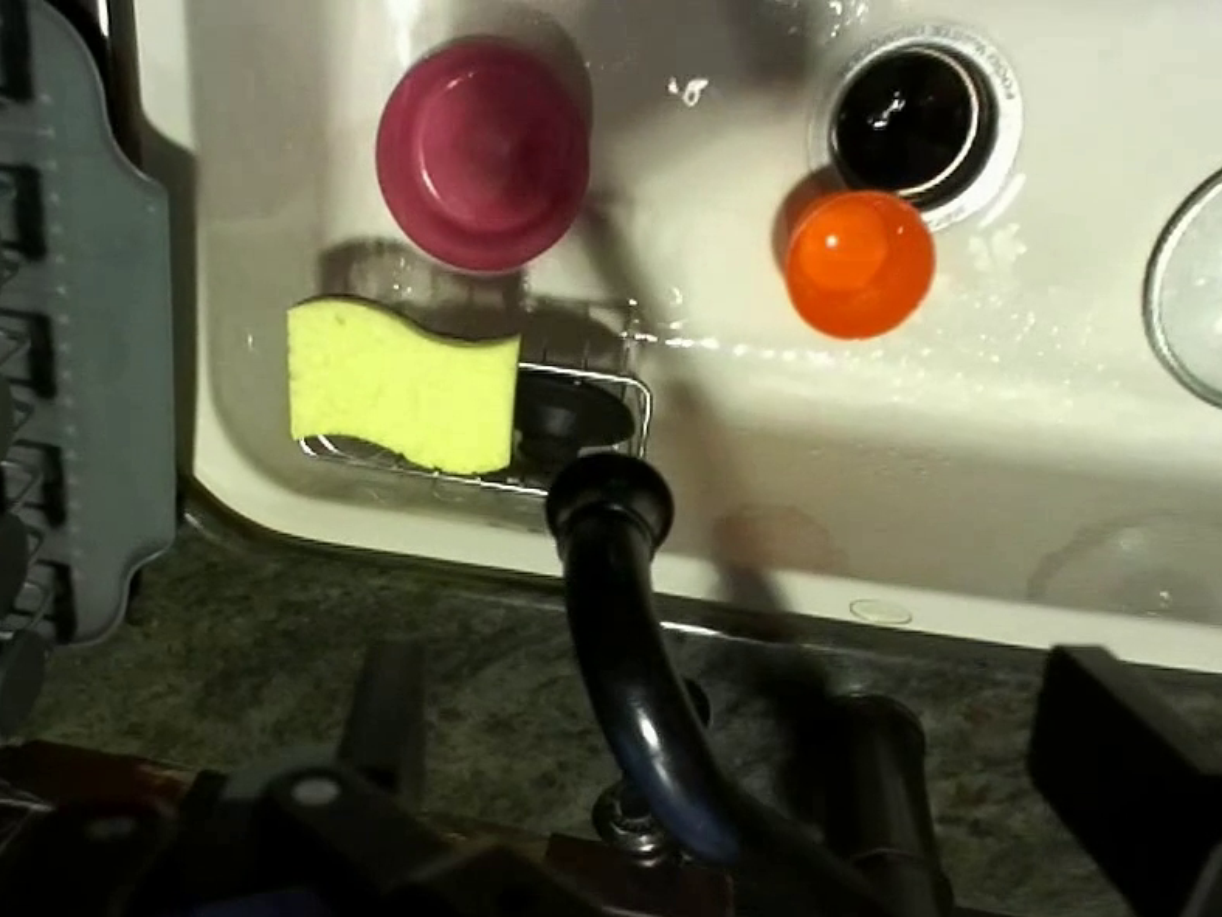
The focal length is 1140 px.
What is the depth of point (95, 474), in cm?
52.6
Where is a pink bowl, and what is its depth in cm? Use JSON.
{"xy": [483, 155], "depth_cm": 64.6}
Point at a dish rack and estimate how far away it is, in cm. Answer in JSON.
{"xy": [110, 401], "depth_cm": 50.8}
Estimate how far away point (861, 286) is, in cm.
61.1
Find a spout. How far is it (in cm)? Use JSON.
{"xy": [628, 636], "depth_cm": 26.7}
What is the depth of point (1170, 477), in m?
0.687
